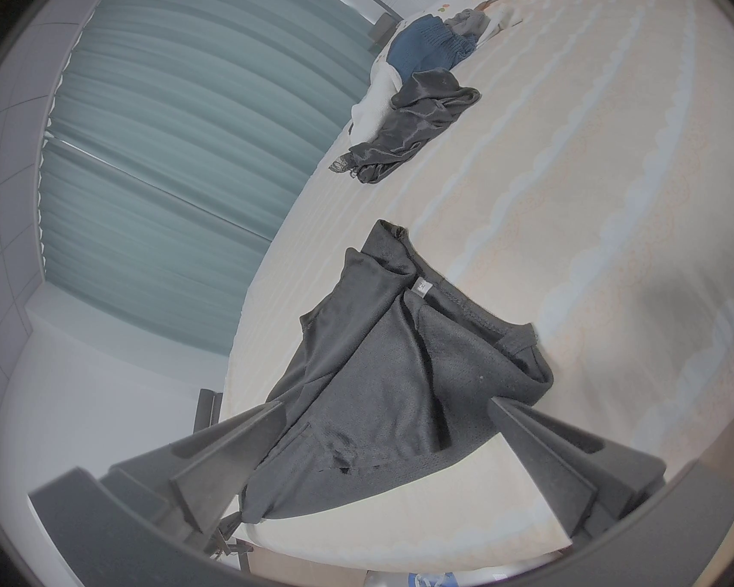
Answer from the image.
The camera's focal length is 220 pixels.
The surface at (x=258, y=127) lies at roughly 1121mm from the camera.
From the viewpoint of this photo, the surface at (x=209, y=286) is 1731mm away.
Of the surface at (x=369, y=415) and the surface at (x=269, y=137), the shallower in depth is the surface at (x=369, y=415).
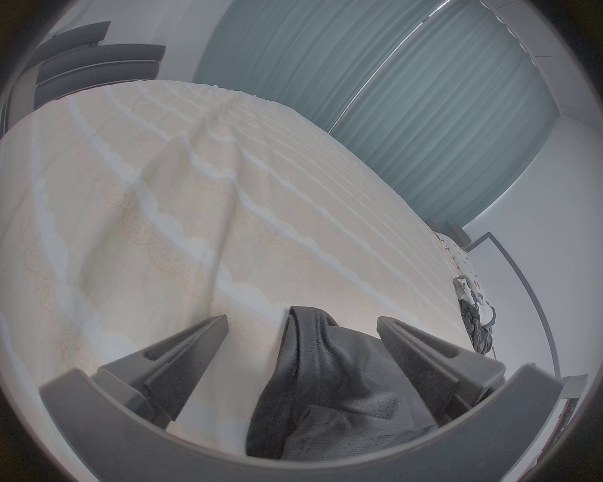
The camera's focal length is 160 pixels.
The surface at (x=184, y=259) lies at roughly 91mm from the camera.
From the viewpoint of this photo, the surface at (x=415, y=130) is 971mm away.
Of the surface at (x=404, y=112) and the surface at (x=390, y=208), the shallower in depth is the surface at (x=390, y=208).
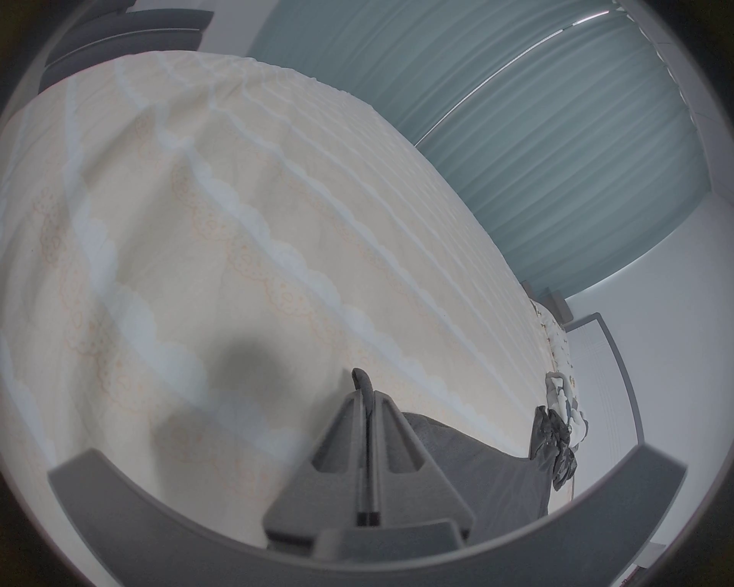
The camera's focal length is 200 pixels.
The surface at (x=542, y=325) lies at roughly 931mm from the camera.
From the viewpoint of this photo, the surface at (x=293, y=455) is 68mm away.
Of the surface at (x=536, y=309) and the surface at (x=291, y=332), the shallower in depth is the surface at (x=291, y=332).
